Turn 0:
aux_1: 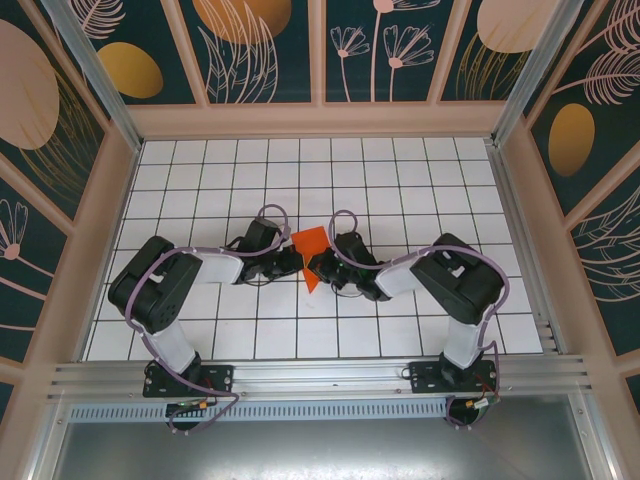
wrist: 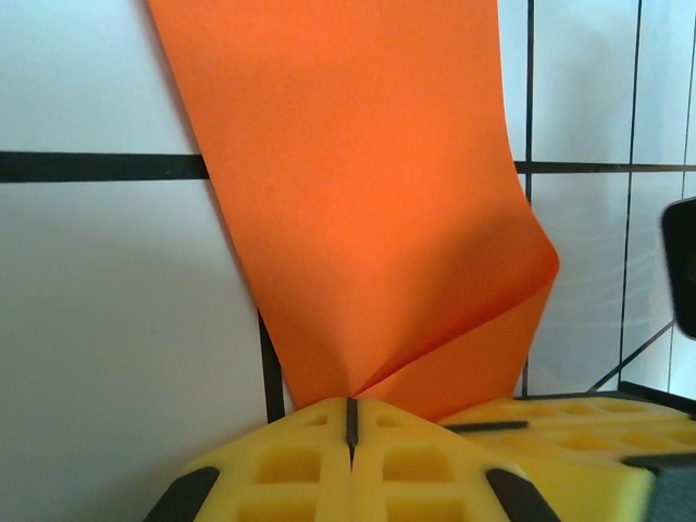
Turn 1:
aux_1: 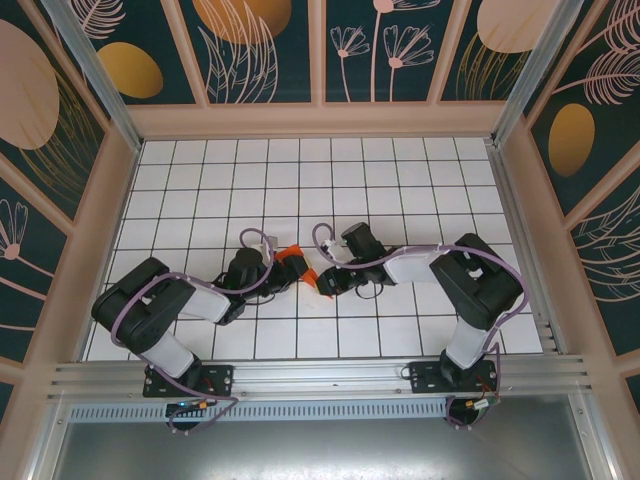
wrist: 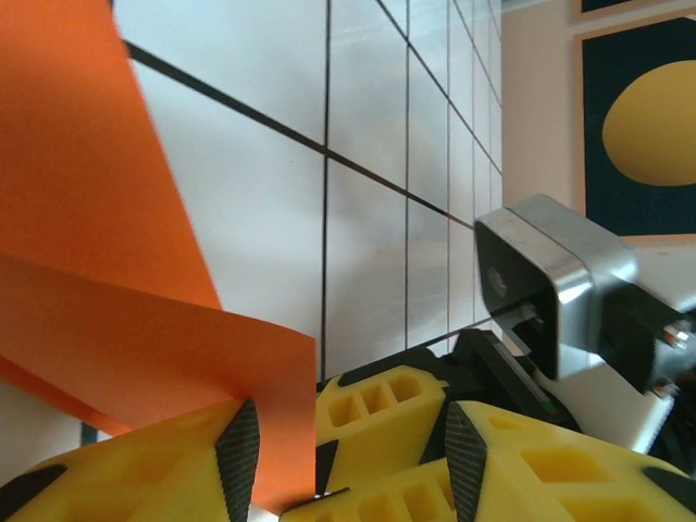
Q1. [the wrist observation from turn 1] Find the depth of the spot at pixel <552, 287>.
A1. 108 millimeters

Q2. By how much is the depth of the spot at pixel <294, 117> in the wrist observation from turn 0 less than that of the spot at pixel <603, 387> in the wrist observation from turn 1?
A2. 52 millimeters

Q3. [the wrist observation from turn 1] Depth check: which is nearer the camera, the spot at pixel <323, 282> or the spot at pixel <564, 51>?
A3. the spot at pixel <323, 282>

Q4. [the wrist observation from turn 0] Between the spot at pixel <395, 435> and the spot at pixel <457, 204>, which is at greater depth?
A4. the spot at pixel <457, 204>

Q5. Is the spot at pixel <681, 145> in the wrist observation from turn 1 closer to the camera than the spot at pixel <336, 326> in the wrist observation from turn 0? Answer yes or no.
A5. no

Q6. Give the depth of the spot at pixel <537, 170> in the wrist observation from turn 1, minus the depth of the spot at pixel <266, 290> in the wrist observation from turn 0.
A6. 592 millimeters

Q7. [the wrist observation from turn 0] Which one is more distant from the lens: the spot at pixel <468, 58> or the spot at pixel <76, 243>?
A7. the spot at pixel <468, 58>

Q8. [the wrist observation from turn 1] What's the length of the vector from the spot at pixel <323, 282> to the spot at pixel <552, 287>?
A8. 98 millimeters

